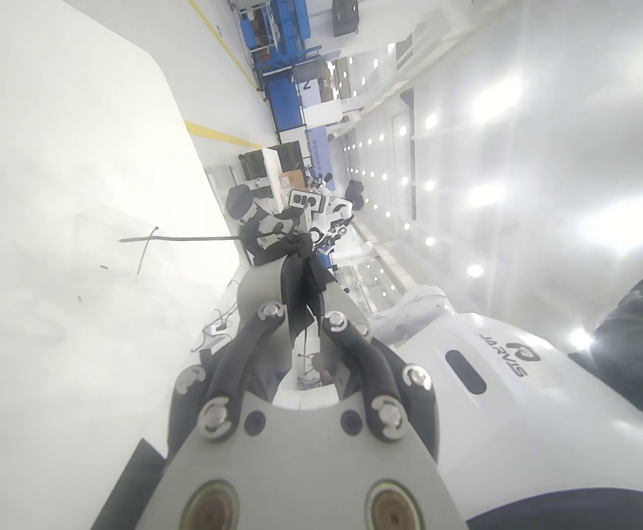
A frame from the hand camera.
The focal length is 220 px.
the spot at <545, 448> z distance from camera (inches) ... 9.1
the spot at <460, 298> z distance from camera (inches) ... 193.5
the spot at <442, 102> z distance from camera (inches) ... 171.5
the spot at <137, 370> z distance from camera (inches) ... 13.4
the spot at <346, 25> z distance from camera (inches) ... 168.7
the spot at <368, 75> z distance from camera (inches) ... 227.4
